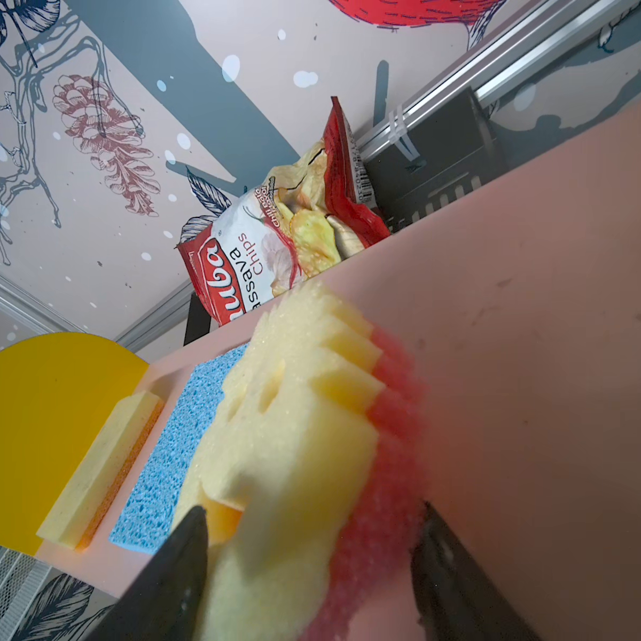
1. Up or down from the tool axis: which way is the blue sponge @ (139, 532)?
In the gripper's frame, the vertical direction toward the blue sponge @ (139, 532) is down.
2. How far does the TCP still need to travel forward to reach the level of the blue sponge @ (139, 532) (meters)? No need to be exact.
For the fingertips to be even with the blue sponge @ (139, 532), the arm must advance 0.06 m.
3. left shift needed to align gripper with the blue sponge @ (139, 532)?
Yes
